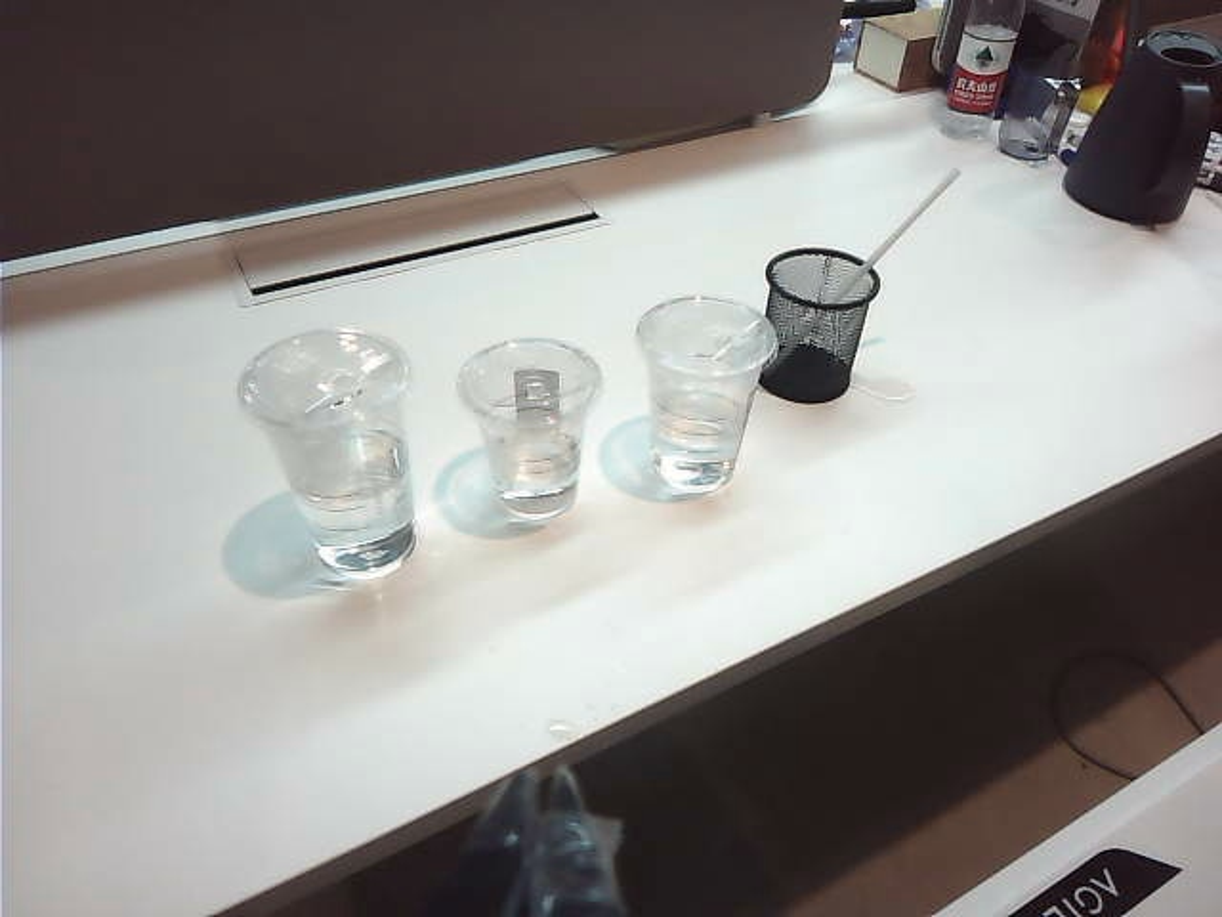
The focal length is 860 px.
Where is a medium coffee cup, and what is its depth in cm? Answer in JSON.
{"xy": [701, 392], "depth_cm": 58.7}
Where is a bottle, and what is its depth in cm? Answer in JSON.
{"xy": [978, 60], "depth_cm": 109.8}
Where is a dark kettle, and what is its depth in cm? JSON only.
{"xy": [1140, 125], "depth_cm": 94.6}
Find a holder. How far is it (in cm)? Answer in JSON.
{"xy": [820, 327], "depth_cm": 68.8}
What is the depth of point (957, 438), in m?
0.708
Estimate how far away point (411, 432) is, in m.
0.697
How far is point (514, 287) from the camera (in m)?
0.863
